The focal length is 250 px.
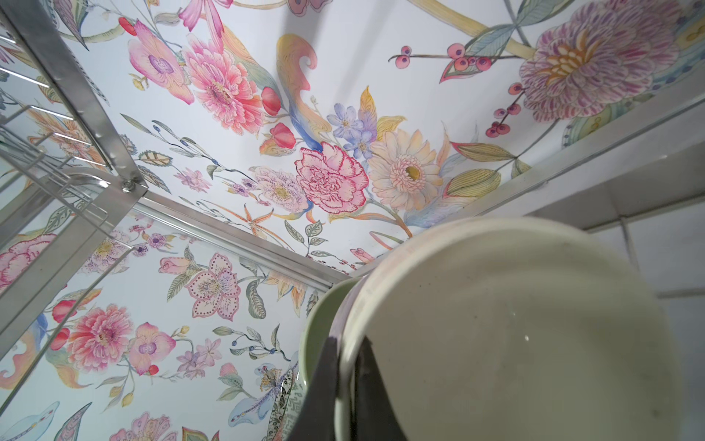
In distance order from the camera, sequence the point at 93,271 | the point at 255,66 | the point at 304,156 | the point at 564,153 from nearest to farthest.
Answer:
the point at 564,153, the point at 255,66, the point at 304,156, the point at 93,271

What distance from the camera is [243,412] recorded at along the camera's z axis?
619mm

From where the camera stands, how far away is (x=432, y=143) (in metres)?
0.292

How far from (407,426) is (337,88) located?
27.8 cm

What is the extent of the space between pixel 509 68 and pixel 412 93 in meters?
0.084

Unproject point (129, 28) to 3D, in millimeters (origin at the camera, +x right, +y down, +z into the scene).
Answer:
(-259, -204, 297)

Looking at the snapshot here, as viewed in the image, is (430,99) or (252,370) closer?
(430,99)

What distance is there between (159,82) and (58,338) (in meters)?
0.610

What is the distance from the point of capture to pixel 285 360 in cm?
69.4

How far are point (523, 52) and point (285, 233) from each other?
535 mm

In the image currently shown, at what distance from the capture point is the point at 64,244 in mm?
196

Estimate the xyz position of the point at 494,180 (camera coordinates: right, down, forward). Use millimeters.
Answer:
(181, -32, 295)

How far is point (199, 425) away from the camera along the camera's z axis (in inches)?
22.83

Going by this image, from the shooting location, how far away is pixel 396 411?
0.354 ft

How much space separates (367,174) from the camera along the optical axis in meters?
0.366

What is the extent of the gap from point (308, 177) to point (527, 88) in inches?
12.00

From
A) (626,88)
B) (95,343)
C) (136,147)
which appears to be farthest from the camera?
(95,343)

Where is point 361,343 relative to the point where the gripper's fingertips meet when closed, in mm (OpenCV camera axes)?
(7, -8, -11)

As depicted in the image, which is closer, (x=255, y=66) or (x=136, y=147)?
(x=255, y=66)

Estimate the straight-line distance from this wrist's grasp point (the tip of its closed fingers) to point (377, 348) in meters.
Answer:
0.019

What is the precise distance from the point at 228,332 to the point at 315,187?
500 mm

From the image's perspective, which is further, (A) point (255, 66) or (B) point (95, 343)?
(B) point (95, 343)

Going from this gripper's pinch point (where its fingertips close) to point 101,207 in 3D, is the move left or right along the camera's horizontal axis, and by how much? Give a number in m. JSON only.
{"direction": "left", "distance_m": 0.222}

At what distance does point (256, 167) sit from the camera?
1.439 ft

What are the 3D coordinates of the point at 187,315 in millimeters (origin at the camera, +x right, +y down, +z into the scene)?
(-412, 265, 651)

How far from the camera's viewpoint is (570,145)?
0.769 feet

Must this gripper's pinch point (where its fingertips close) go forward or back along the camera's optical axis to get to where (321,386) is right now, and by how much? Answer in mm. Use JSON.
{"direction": "back", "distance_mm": 26}
